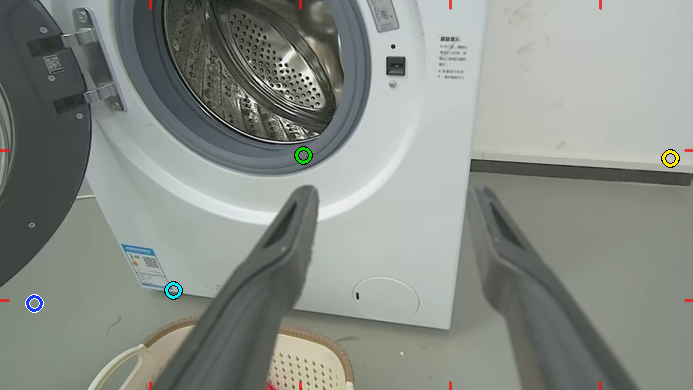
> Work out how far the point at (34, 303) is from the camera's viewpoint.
About 848 mm from the camera.
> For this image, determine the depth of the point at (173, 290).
The depth is 790 mm.
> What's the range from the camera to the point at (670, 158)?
Somewhere near 951 mm.
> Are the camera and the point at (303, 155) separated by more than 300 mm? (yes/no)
yes
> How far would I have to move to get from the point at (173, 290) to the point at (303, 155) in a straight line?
That's roughly 439 mm.
